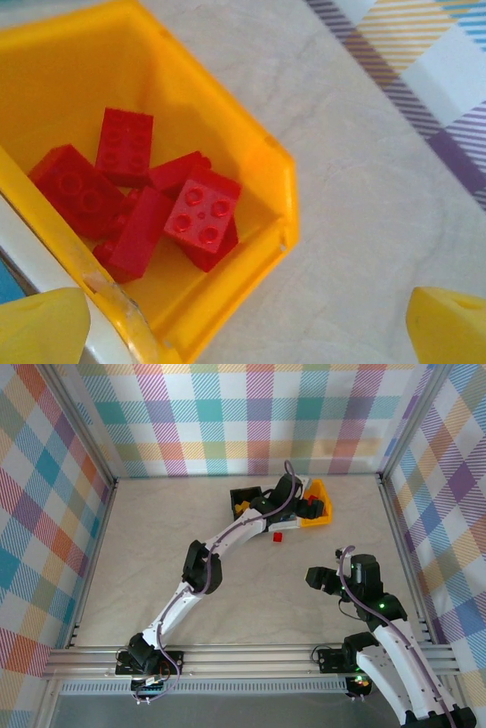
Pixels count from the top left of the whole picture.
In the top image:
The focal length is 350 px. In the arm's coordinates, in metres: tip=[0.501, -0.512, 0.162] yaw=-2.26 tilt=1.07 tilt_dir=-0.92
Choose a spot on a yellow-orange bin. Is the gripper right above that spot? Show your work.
Yellow-orange bin: pixel (73, 74)
Going straight down, the gripper lands at: (175, 343)
Error right in the picture: about -0.075 m
Error up in the picture: about 0.130 m
Picture right, in the arm's axes = (cos(yaw), sin(yaw)) = (cos(-2.26), sin(-2.26)) = (-0.636, -0.772)
Picture up, in the arm's axes = (-sin(yaw), cos(yaw)) = (0.772, -0.636)
Move = error right * picture right + error up * picture up = -0.075 * (-0.636, -0.772) + 0.130 * (0.772, -0.636) = (0.148, -0.025) m
New position = tip + move = (0.501, -0.512) + (0.148, -0.025) = (0.649, -0.537) m
Length of the move = sqrt(0.148^2 + (-0.025)^2) = 0.150 m
Lined up (within 0.02 m)? 0.150 >= 0.02, so no
